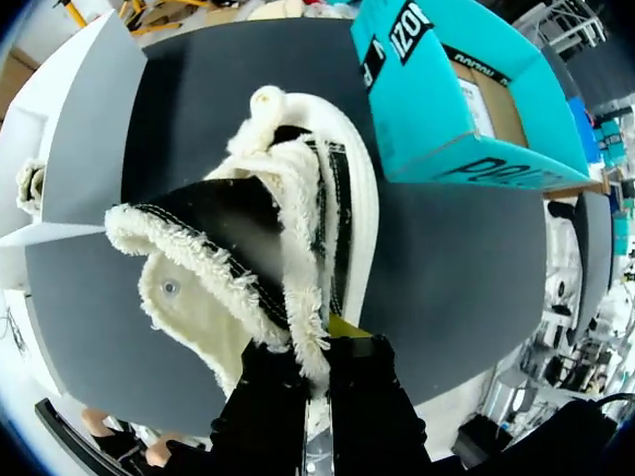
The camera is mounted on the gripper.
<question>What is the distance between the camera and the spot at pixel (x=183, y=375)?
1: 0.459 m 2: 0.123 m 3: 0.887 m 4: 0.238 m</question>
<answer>4</answer>
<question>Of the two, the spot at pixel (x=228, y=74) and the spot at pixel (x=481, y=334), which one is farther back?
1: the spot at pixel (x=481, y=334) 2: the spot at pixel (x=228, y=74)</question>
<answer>1</answer>
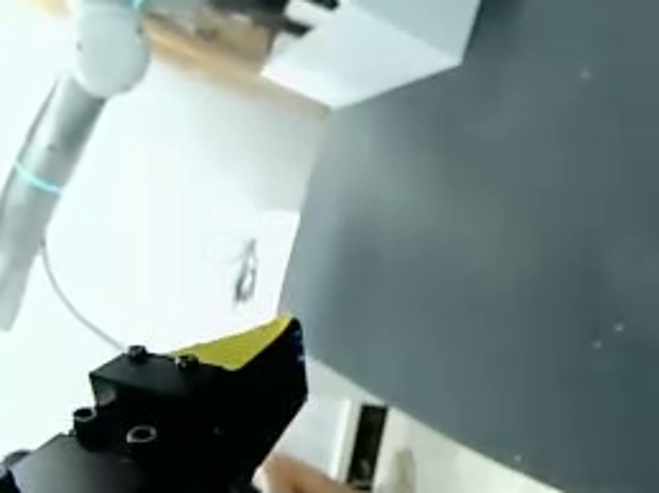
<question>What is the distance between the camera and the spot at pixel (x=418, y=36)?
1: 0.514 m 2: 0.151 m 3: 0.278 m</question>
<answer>1</answer>
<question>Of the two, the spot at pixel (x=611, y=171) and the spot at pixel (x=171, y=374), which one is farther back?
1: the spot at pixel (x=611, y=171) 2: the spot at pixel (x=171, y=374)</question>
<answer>1</answer>
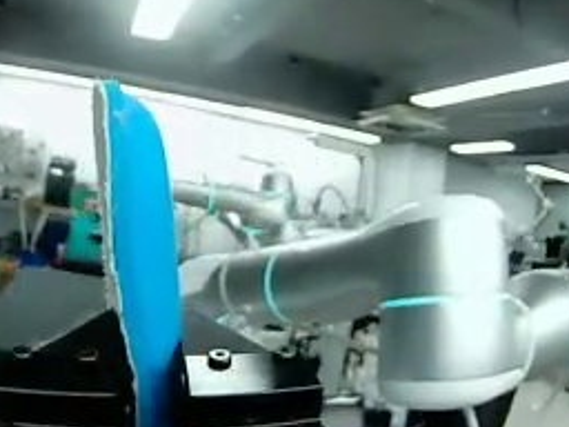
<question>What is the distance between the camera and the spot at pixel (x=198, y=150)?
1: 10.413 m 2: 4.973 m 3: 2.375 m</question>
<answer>2</answer>
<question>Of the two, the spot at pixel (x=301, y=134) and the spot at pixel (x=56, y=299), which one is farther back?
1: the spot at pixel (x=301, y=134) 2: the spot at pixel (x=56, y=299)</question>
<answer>1</answer>
